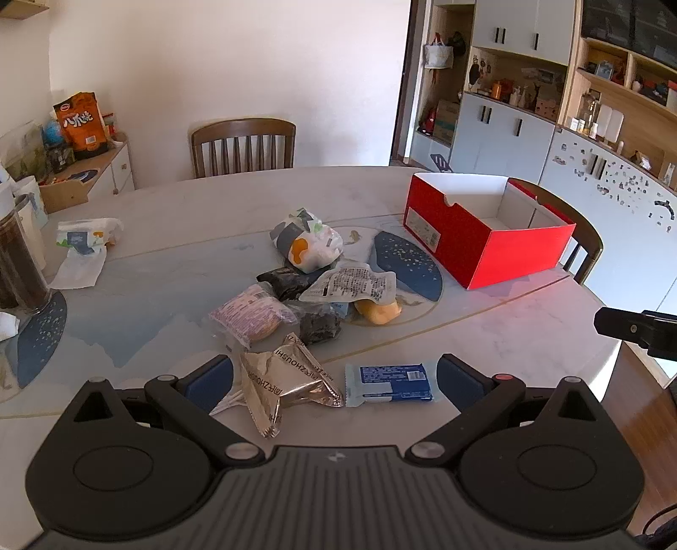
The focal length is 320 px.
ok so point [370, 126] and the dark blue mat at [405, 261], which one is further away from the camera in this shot Probably point [370, 126].
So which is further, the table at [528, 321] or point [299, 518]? The table at [528, 321] is the more distant one.
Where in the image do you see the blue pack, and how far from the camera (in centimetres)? [388, 383], 30.2 centimetres
